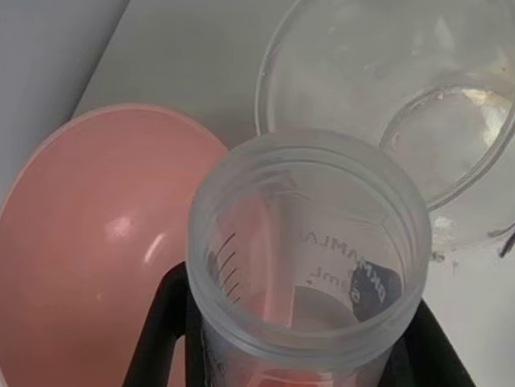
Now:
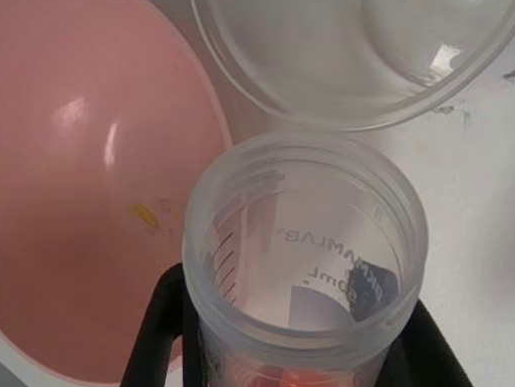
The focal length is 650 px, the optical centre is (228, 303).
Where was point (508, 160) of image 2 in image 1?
[489, 303]
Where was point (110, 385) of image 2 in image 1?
out of view
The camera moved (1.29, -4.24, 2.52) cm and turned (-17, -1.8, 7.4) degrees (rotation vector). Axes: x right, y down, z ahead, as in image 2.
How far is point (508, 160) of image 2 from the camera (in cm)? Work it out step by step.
In image 1: (489, 303)
Lens distortion: small
Corrected for the turn = (489, 303) rotated by (17, 1.8, -7.4) degrees = (513, 65)
Shift in y = 65 - 160 = -95 px
Pixels from centre = 65 - 303 = -238 px
Depth = (focal length * move down - pixels from centre * move ahead) / shift = (650 * (-4.24) - (-238) * 2.52) / (-95) = (-2756 - (-599.76)) / (-95) = -2156.24 / (-95) = 22.7 cm
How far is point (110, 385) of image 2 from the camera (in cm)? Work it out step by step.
In image 1: out of view, so can't triangulate
Estimated depth ~ 24.7 cm
